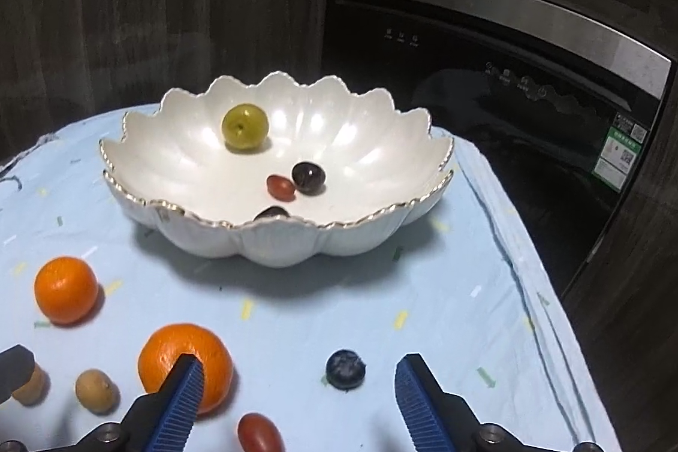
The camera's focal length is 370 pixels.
Which would a tape measure from the camera show a smaller reading for, the red grape tomato at [260, 442] or the green fruit at [244, 125]? Format: JSON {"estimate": "the red grape tomato"}
With fake shallow focus locked on the nearest part of the scene, which of the green fruit at [244, 125] or the blueberry would look crisper? Format: JSON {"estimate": "the blueberry"}
With left and right reversed by mistake, which of the blueberry or the green fruit at [244, 125] would be picked as 'the one on the right'? Format: JSON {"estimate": "the green fruit"}
Which one, the green fruit at [244, 125] or the blueberry, is not the leftmost of the two? Format: JSON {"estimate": "the blueberry"}
